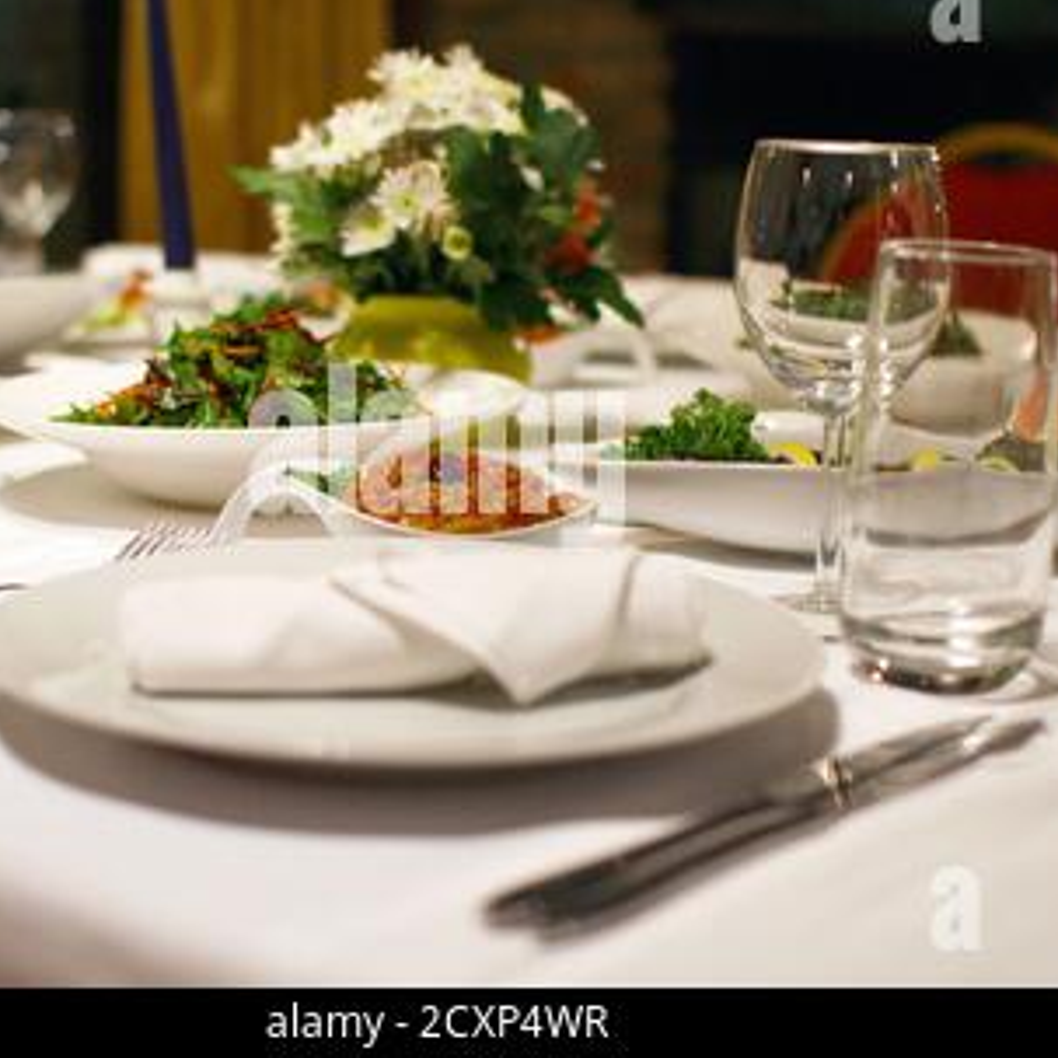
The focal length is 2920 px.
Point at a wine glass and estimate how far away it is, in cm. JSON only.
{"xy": [825, 284], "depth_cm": 114.1}
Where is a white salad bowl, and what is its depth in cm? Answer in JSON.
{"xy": [225, 448], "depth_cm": 126.3}
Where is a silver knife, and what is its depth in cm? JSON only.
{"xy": [752, 822], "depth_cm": 87.2}
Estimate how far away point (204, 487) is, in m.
1.304
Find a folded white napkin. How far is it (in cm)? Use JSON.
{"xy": [420, 626], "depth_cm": 91.0}
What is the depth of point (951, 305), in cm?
99.4
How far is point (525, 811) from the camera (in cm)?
88.7
